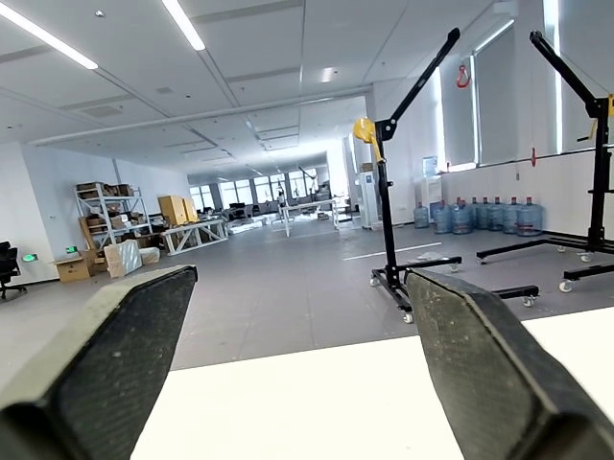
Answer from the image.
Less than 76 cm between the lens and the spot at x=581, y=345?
Yes
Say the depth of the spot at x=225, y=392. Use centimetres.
35.9
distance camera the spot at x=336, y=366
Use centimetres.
37.1
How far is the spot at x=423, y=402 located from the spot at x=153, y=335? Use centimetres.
29.9
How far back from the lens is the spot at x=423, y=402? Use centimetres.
29.2
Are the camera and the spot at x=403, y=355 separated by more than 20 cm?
Yes
